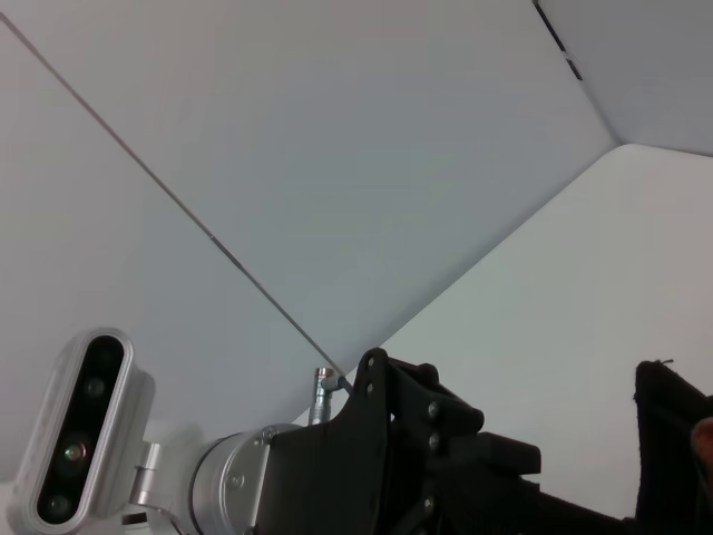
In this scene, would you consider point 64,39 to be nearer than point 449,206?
Yes

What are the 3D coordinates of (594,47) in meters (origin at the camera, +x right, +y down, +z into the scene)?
(0.217, -0.209, 0.643)

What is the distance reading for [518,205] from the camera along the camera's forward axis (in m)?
0.75

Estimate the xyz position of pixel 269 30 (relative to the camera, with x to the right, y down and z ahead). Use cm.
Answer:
(-8.7, -21.9, 62.3)

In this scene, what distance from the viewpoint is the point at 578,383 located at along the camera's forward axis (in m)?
0.51

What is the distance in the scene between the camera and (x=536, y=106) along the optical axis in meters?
0.72

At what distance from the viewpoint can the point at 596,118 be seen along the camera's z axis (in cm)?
74.3

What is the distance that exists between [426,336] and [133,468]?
0.47m

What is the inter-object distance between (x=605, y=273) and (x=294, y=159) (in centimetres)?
31.0

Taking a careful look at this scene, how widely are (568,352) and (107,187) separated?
0.43m

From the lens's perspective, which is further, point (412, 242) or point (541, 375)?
point (412, 242)

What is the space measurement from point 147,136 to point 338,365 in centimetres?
31.2

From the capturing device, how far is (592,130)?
2.447 feet

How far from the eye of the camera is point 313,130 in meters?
0.66

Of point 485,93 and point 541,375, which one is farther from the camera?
point 485,93

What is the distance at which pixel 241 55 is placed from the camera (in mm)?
623

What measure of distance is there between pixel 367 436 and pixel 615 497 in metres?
0.30

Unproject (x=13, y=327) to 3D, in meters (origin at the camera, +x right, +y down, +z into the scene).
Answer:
(-0.329, 0.054, 0.640)

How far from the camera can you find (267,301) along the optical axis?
70.5cm

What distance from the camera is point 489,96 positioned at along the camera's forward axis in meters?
0.70

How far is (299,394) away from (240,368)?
7.4 cm
